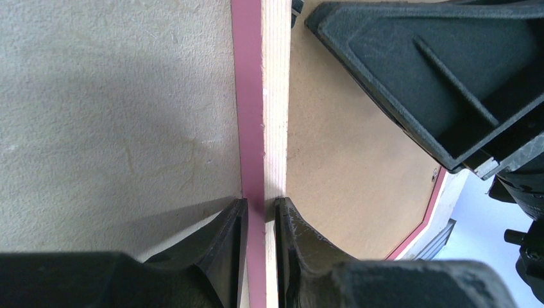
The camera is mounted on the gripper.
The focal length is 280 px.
Right now, the brown backing board at pixel (359, 169) is 11.5 cm from the gripper tips.
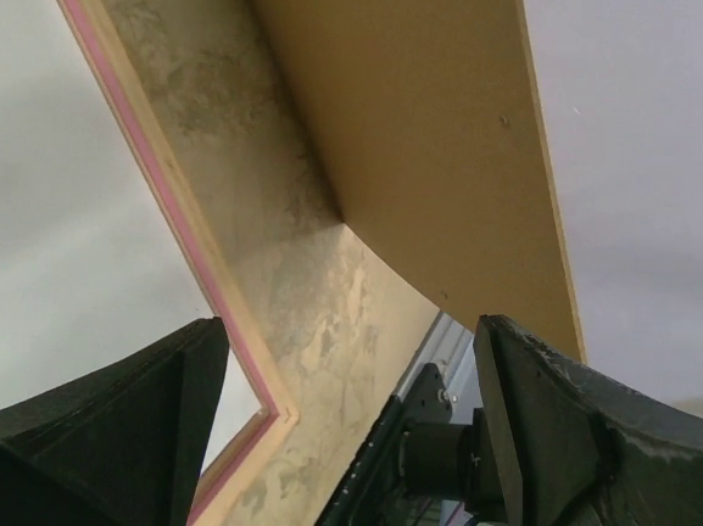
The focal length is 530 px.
Right now, the brown backing board at pixel (391, 15) is 13.1 cm from the gripper tips.
